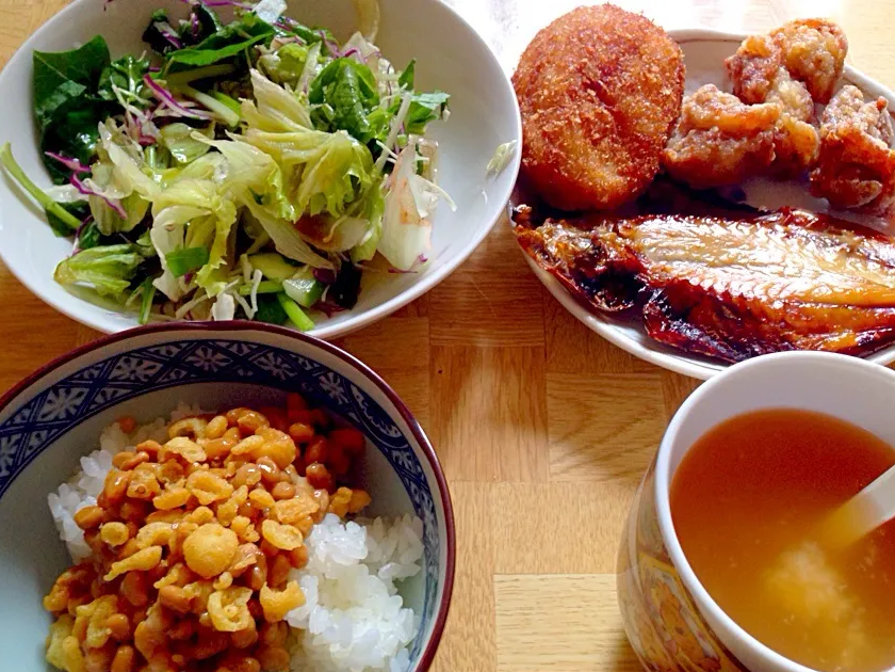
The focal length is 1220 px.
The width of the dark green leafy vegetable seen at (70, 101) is 3.0 cm.
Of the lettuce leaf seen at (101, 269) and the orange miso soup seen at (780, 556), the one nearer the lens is the orange miso soup.
